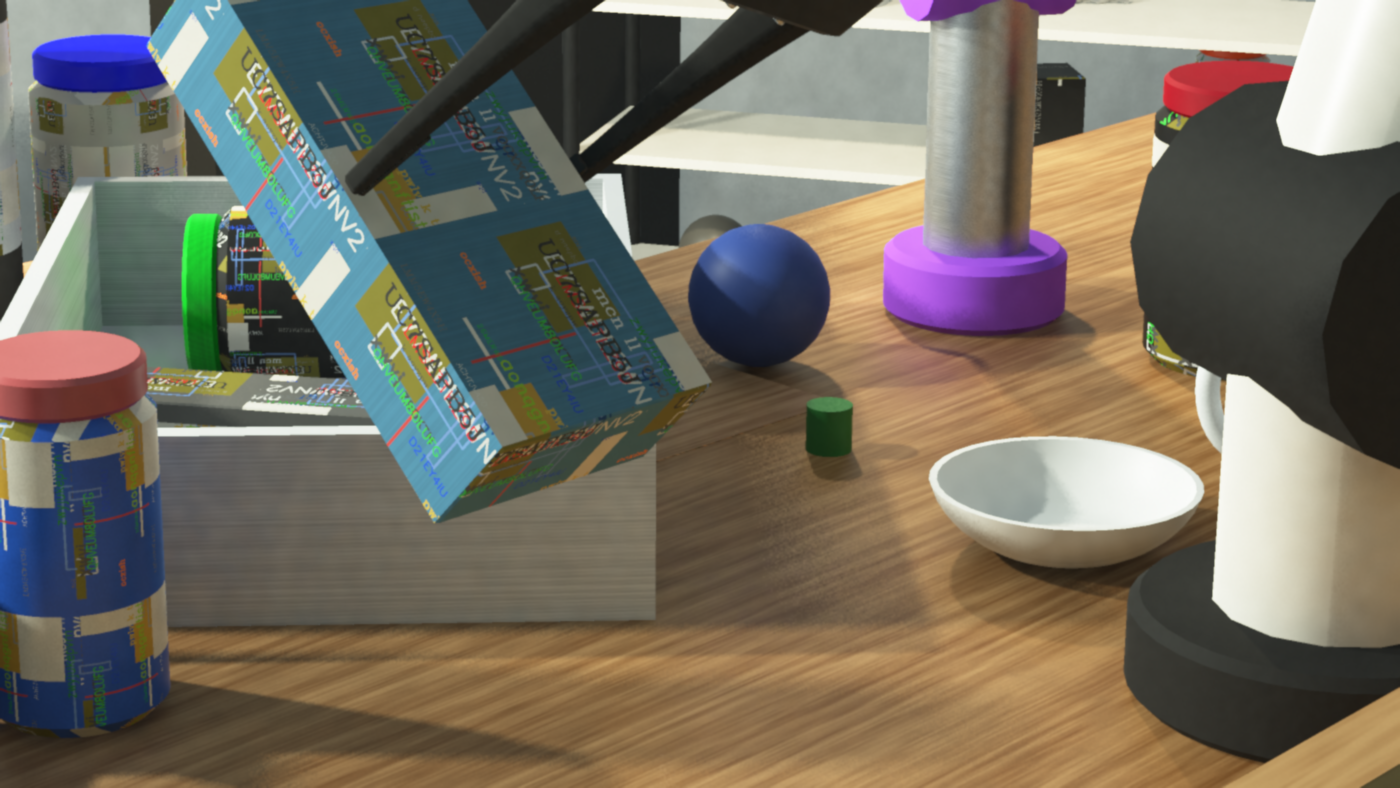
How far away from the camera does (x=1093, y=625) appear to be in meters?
1.155

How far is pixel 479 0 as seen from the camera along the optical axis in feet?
9.313

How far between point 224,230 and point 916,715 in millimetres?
453

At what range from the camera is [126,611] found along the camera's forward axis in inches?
41.01

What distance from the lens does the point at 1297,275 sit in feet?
3.252

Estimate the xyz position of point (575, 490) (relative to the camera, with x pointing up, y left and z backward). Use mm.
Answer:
(-36, 46, -1137)

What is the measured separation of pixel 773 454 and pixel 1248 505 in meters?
0.321

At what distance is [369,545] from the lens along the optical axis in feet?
3.736

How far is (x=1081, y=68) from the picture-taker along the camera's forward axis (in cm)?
468.3

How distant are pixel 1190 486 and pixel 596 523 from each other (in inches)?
9.80

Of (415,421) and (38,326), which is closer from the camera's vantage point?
(415,421)

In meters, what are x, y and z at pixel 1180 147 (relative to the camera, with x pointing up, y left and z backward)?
(0.085, -0.166, -1.068)

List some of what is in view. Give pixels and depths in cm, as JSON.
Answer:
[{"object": "jar", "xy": [79, 536], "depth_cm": 102.4}, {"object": "box", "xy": [441, 252], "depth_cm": 87.3}]

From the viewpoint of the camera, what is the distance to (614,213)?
1.421 metres

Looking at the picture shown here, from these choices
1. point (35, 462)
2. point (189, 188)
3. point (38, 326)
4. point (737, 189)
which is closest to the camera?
point (35, 462)

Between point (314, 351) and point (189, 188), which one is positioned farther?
point (189, 188)

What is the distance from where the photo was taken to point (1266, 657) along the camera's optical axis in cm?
103.9

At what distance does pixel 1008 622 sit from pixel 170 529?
313 millimetres
